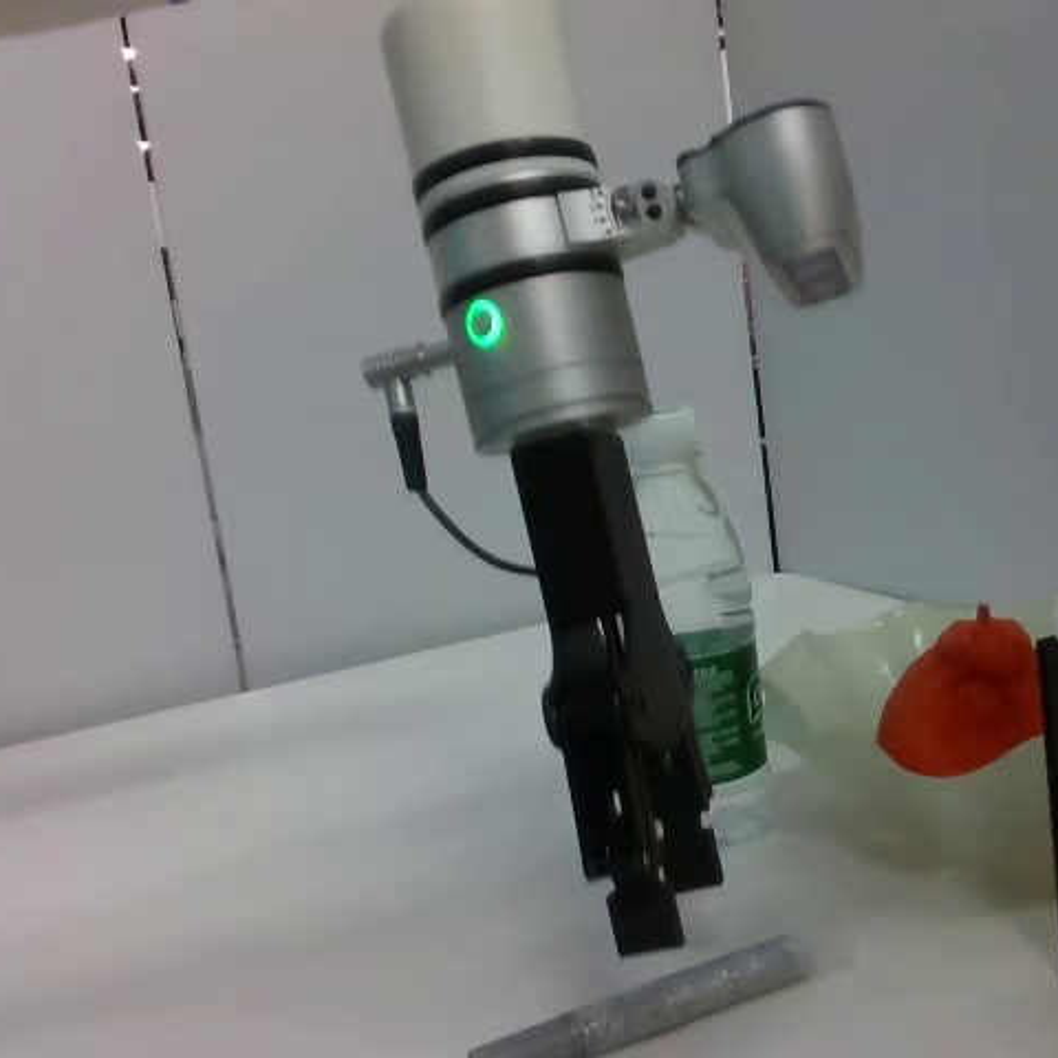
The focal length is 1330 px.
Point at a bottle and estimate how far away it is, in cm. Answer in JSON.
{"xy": [695, 552], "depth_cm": 52.8}
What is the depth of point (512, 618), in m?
0.976
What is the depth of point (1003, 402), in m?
0.794
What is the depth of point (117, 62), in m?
0.827
